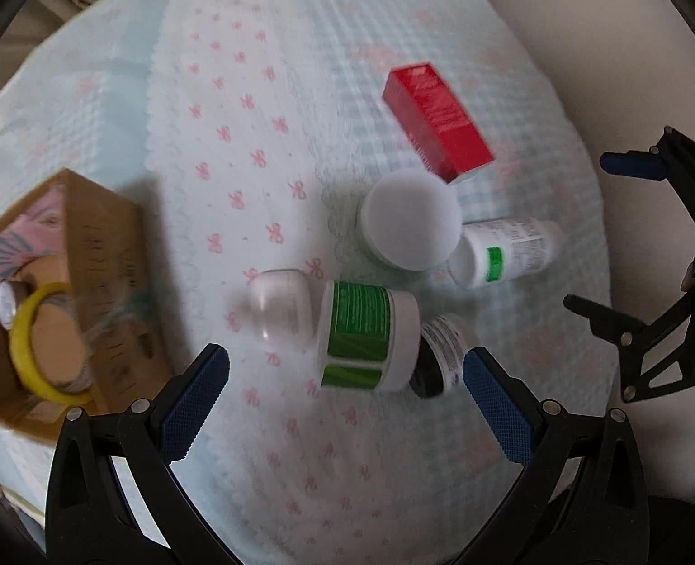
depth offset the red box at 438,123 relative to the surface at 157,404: 4.3 inches.
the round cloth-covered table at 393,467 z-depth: 7.9 inches.
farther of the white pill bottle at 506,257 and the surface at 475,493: The surface at 475,493.
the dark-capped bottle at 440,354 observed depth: 6.4 inches.
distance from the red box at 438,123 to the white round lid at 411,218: 3.2 inches.
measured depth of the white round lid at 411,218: 6.8 inches.
